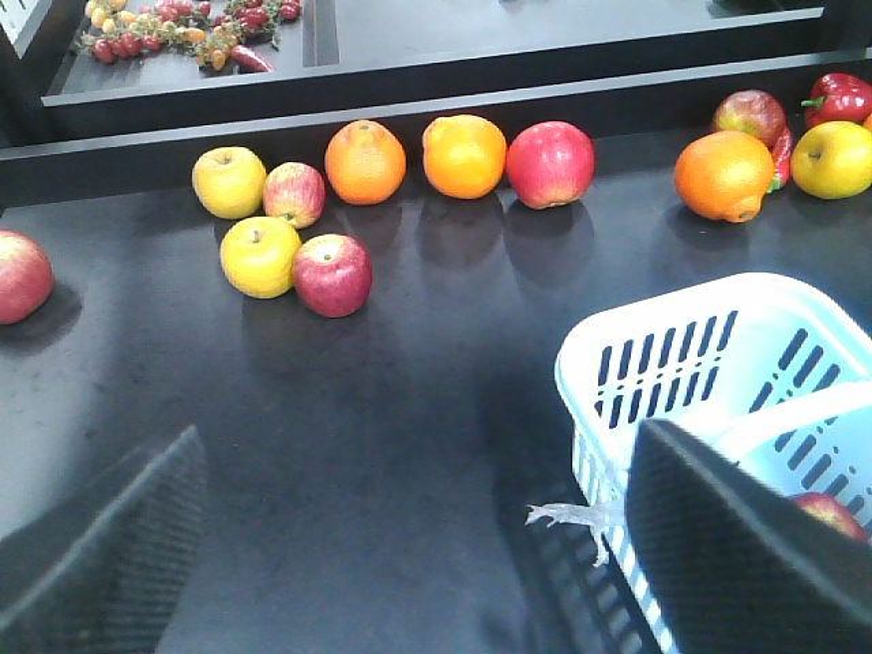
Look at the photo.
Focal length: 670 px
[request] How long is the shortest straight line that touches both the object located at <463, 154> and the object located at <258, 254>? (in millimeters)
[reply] 163 mm.
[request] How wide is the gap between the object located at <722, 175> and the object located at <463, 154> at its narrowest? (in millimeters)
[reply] 174 mm.
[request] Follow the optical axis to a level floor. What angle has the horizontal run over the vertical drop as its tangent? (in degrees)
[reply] 39 degrees.
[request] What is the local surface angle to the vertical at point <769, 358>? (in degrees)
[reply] 5 degrees.
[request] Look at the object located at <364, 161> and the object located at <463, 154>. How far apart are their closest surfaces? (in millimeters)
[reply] 22 mm.
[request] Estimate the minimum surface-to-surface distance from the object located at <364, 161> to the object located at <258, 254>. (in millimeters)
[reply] 93 mm.
